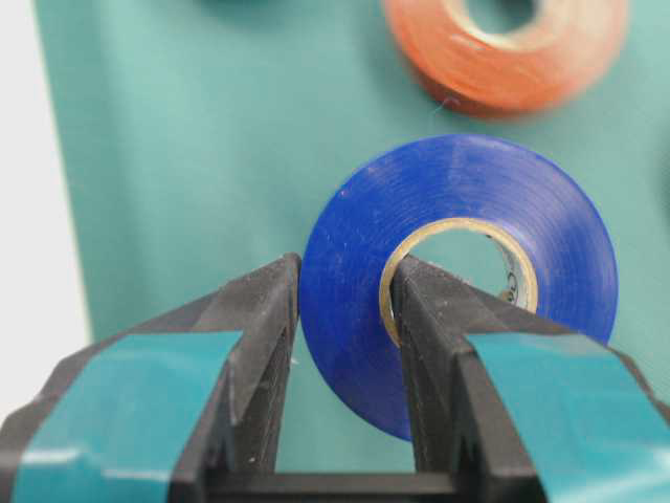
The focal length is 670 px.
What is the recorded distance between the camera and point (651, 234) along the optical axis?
0.22 metres

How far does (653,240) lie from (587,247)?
10.3 centimetres

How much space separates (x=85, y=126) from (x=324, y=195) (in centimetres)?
9.1

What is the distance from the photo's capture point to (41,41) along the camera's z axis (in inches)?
9.69

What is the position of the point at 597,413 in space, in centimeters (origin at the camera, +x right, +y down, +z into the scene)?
(3.0, 1.8, 7.4)

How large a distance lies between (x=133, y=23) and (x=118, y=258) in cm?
8.7

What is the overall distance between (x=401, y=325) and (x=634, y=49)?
159 millimetres

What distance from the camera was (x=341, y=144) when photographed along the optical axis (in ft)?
0.77

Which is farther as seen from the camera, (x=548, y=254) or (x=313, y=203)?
(x=313, y=203)

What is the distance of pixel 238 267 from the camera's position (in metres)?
0.23

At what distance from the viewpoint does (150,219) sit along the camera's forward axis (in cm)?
23.7

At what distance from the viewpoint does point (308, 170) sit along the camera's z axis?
0.23 meters

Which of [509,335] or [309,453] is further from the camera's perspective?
[309,453]

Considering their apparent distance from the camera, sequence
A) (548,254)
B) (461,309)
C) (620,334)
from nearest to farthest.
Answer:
(461,309)
(548,254)
(620,334)

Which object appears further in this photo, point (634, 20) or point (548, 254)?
point (634, 20)

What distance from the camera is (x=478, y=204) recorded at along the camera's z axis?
0.457 ft

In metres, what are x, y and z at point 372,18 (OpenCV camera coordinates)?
(0.017, -0.082, 0.239)

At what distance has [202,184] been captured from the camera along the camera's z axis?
9.32 inches

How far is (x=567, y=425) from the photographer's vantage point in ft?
0.24

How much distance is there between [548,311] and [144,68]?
17.2 centimetres

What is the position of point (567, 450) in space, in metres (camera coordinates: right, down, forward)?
(0.025, 0.021, 0.069)

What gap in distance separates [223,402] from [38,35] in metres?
0.21

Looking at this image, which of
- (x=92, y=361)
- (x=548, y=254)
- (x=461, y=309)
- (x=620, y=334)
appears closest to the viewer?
(x=92, y=361)
